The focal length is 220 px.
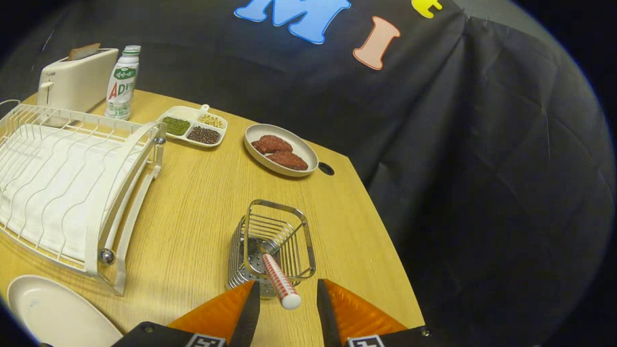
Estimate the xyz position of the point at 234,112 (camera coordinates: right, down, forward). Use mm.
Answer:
(-269, -266, 768)

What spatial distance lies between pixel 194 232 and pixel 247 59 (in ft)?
2.239

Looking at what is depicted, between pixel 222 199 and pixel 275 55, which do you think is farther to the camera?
pixel 275 55

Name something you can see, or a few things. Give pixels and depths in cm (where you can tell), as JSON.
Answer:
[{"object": "white plate", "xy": [59, 316]}, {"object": "wooden table", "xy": [195, 215], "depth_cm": 26.5}, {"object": "small metal wire basket", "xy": [269, 245]}, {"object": "white wire dish rack", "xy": [59, 181]}, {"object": "bottle", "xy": [122, 83]}, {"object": "toaster", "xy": [76, 80]}]

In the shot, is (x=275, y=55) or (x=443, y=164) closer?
(x=275, y=55)

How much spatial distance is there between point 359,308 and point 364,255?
31.1 cm

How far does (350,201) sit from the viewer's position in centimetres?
52.6

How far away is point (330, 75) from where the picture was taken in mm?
777

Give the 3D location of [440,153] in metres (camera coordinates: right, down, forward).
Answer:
(0.571, -0.113, 0.840)

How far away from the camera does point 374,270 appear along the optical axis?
13.95 inches

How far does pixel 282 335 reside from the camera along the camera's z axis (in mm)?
181

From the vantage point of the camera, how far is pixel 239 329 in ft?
0.234

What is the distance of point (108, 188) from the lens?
0.351ft

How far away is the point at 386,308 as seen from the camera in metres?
0.285

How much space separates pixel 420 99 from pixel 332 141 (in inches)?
19.45

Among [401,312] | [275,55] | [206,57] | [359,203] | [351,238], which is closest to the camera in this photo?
[401,312]

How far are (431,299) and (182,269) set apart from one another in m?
0.913

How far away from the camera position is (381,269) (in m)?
0.367
